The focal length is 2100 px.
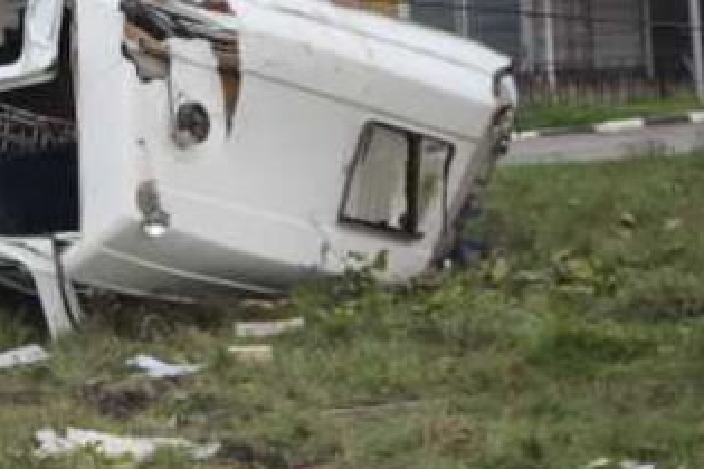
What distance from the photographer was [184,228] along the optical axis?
12.0 metres

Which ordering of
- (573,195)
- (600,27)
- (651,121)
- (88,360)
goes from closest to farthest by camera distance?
(88,360) → (573,195) → (651,121) → (600,27)

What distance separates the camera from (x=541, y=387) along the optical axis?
1018cm

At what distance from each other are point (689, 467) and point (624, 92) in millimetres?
24894

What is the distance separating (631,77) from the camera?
112 feet

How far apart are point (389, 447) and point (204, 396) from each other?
5.01 ft

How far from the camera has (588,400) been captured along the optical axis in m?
9.80

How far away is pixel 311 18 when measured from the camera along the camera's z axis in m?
13.0

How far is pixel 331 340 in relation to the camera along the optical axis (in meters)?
11.6

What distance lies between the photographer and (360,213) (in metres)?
13.1

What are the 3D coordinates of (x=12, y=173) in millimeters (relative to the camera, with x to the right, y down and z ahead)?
(-2119, -381, 13040)

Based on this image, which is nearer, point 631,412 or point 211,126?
point 631,412

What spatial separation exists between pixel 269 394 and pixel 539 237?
5175 millimetres

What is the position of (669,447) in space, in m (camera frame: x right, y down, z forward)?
(1.30, 0.87, 8.85)

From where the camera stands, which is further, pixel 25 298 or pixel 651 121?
pixel 651 121

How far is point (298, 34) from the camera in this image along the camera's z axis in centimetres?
1256

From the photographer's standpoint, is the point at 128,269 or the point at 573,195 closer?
the point at 128,269

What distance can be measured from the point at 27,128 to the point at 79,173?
1068 mm

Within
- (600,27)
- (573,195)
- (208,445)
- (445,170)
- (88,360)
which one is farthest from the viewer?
(600,27)

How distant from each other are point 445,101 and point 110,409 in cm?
398

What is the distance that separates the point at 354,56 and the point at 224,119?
1.03 m

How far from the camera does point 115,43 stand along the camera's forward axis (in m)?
11.9

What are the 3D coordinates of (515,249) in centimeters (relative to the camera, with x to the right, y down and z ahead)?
(113, 10, 1478)
